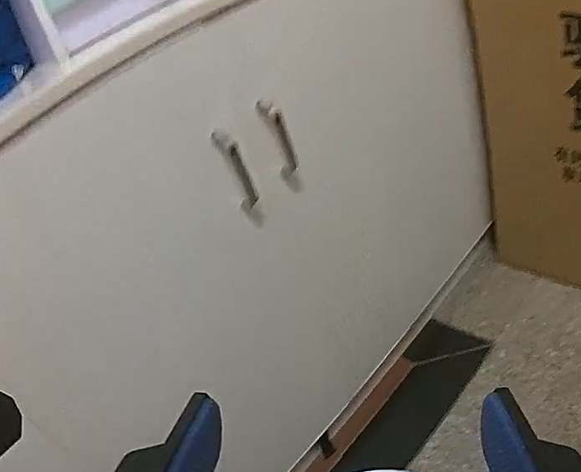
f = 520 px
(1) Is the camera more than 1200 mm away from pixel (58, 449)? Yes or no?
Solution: no
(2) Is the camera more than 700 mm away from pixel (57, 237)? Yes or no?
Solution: no
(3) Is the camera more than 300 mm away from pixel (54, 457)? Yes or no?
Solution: yes
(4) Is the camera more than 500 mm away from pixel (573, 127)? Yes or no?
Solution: yes
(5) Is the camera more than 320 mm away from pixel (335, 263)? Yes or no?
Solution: yes
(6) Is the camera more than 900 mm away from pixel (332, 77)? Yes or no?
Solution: no
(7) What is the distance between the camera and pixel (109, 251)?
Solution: around 488 mm
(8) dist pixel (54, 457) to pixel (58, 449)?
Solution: around 10 mm
